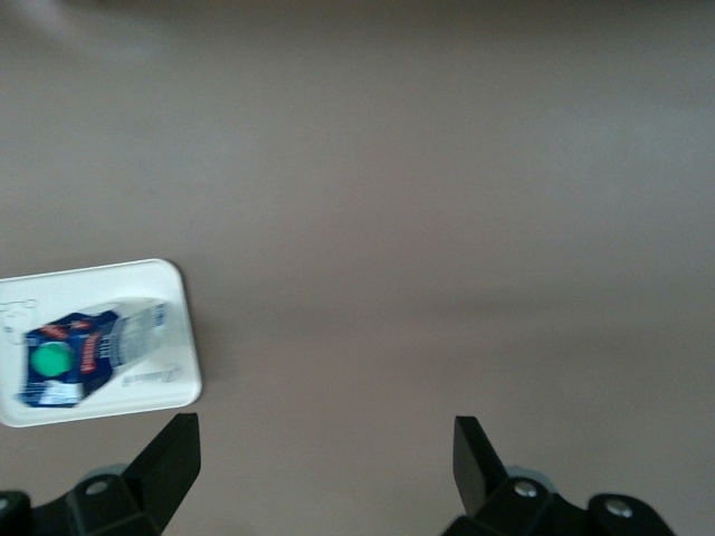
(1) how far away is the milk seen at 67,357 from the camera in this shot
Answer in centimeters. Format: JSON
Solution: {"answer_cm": 43.4}
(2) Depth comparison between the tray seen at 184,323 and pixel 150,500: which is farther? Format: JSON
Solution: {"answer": "tray seen at 184,323"}
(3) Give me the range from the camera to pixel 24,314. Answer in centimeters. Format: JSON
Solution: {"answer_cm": 62.8}
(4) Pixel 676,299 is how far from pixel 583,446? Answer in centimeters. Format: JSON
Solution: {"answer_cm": 25.6}
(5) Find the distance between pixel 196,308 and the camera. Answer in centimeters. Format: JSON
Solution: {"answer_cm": 62.6}
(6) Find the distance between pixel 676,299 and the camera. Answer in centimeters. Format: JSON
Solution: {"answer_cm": 62.1}
